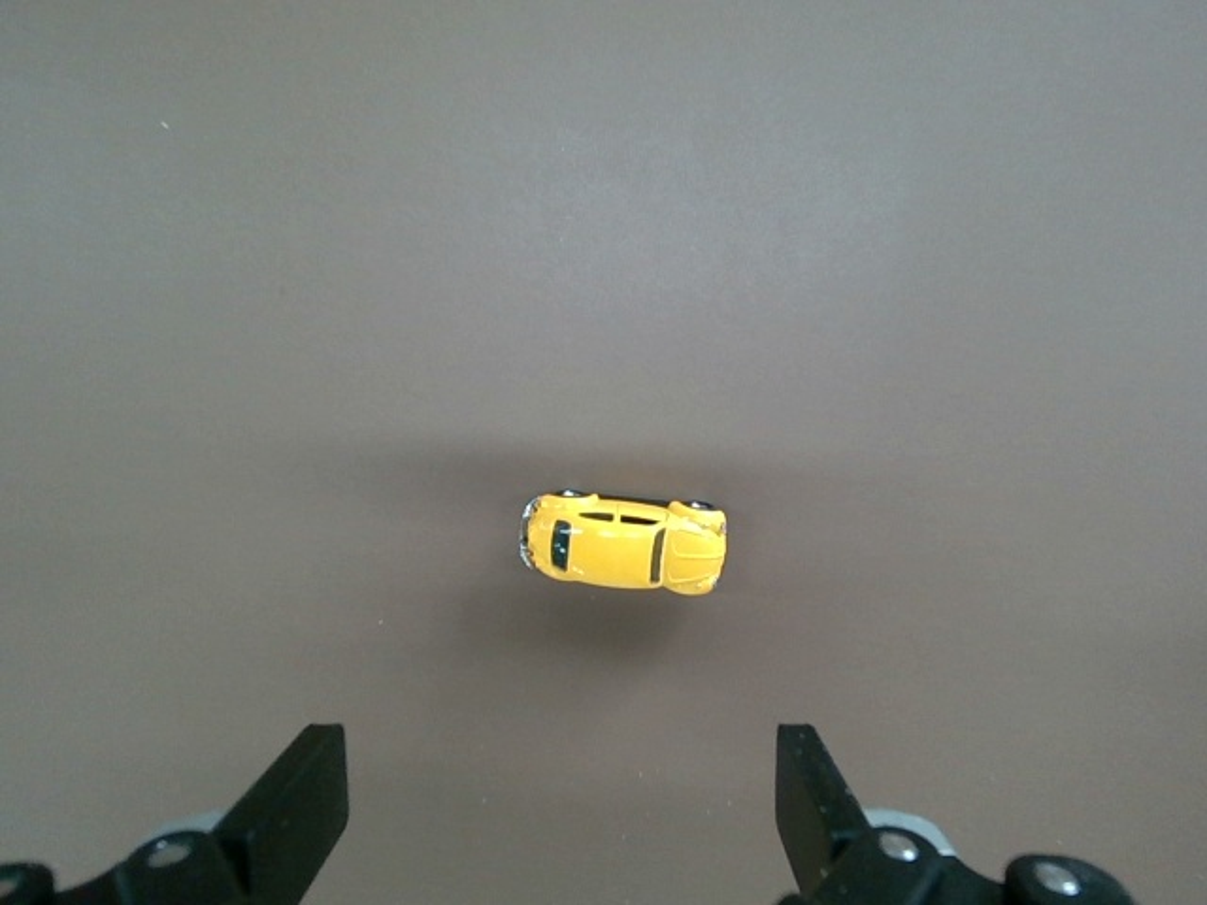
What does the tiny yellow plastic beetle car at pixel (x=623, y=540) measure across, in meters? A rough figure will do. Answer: 0.05 meters.
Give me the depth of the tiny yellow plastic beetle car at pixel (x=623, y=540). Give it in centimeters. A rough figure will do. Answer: 37 centimeters.
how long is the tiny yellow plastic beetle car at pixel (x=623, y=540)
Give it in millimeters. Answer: 108 millimeters.
